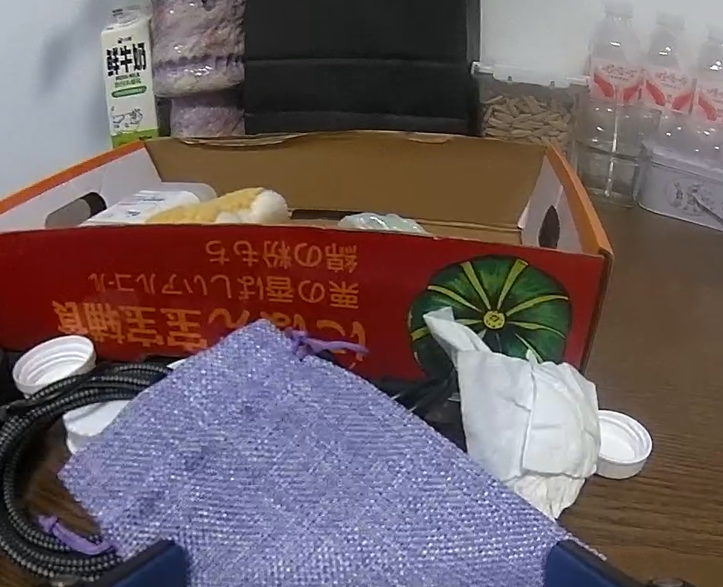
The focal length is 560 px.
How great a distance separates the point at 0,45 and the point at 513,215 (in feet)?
3.272

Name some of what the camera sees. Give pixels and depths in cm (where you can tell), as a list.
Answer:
- crumpled white tissue (524,415): 16.8 cm
- purple mesh drawstring bag (307,475)
- open red-orange carton (255,295): 21.8 cm

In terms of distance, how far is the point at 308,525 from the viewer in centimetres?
14.3

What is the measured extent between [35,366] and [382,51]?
484 mm

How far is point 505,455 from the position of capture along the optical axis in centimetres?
16.3

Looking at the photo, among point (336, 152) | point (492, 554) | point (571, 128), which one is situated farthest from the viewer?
point (571, 128)

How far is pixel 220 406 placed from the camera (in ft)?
0.559

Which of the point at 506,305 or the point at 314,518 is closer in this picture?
the point at 314,518

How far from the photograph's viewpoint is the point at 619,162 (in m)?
0.521

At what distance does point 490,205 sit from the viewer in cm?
41.2

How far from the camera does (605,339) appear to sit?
0.277 m

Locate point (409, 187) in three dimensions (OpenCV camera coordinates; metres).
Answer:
(0.036, -0.082, 0.420)

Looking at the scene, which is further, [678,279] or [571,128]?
[571,128]

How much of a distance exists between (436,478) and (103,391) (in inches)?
5.17

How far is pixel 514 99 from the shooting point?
55.1 cm

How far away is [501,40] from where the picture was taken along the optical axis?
2.055 feet

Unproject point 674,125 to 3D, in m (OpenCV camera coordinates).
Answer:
(0.348, -0.210, 0.544)

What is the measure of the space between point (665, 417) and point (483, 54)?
0.553 meters
